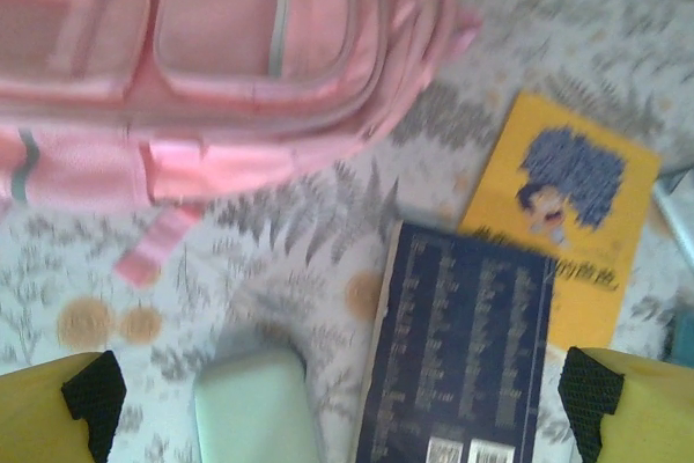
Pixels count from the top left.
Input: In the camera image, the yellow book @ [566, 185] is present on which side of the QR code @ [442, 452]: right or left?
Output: right
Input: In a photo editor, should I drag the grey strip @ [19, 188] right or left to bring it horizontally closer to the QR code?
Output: right
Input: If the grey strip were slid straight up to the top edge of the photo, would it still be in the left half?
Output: yes
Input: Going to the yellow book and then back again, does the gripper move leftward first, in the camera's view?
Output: no
